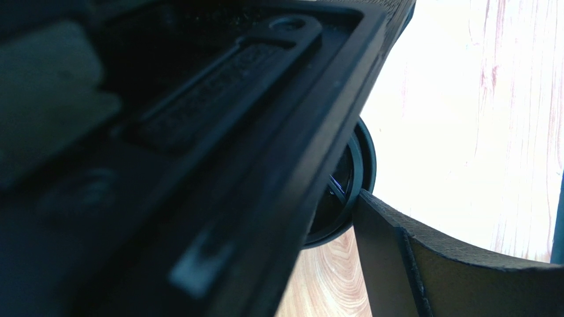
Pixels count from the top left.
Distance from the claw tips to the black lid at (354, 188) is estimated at thirty-seven millimetres.
